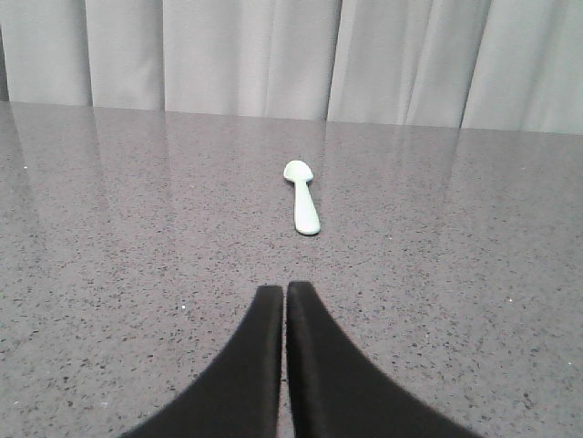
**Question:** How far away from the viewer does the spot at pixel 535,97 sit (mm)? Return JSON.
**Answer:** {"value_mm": 749}

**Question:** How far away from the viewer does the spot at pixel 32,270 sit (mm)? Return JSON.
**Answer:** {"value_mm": 322}

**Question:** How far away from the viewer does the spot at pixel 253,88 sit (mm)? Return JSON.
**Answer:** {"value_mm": 749}

